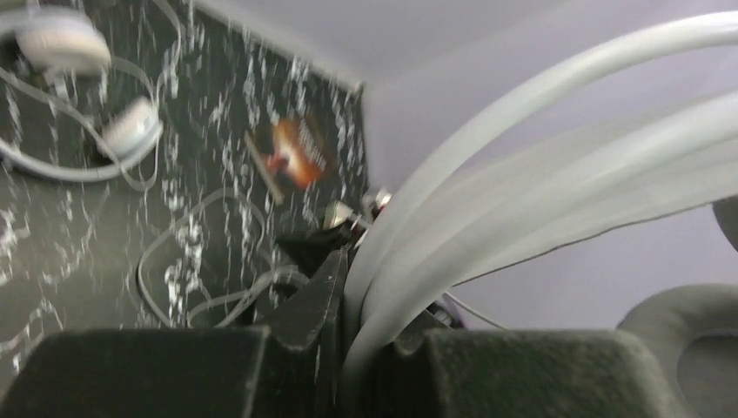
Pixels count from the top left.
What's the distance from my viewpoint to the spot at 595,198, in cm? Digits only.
7.9

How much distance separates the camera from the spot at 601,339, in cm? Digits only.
3.3

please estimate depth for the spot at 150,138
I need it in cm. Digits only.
49.7

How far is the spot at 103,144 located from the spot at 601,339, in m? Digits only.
0.567

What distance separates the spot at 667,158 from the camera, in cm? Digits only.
7.2

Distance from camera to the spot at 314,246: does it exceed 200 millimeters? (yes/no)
yes

